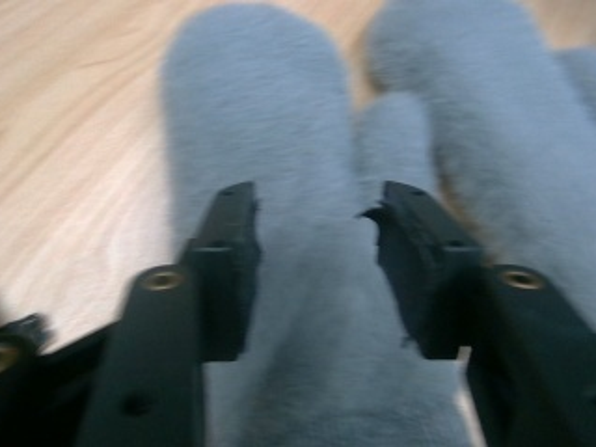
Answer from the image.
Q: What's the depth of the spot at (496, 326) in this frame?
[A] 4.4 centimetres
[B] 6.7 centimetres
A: B
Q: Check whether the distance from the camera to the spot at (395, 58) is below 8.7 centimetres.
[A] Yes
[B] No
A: B
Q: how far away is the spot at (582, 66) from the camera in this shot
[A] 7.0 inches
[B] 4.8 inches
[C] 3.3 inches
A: A
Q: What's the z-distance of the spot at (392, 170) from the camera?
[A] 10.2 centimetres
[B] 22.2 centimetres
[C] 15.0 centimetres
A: C
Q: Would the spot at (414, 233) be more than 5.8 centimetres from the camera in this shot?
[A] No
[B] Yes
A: B
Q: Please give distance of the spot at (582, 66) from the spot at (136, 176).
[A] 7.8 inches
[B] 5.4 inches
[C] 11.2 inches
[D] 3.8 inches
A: A
